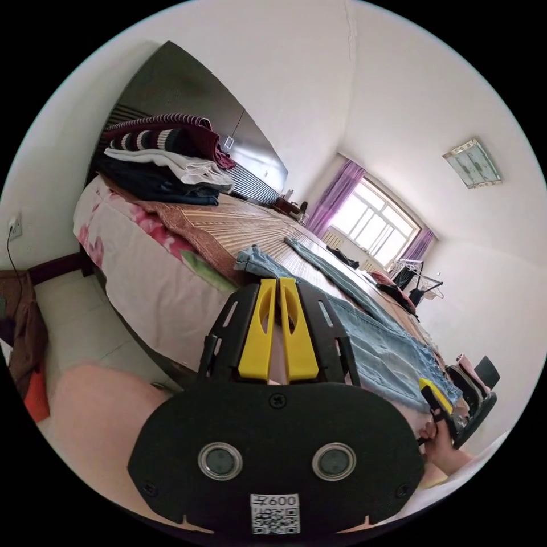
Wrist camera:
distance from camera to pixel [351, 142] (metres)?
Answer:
3.036
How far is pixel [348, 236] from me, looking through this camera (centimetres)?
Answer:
477.1
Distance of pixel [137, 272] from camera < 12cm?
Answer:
nope
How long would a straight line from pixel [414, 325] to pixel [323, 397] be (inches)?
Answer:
72.2
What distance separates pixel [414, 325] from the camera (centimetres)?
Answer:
122.1
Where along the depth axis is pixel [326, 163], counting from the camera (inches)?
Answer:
155.7
